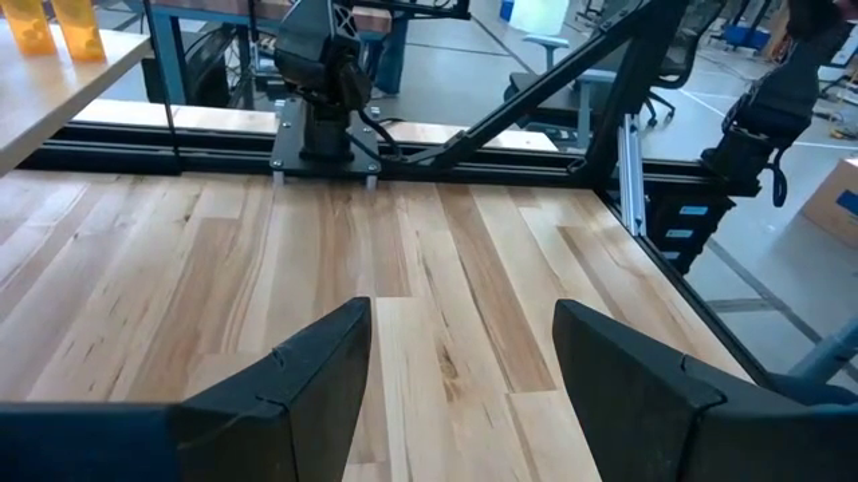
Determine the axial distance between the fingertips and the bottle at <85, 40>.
0.262 m.
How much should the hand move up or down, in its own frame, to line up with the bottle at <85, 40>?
Up 0.090 m.
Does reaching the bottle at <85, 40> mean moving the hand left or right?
Left.
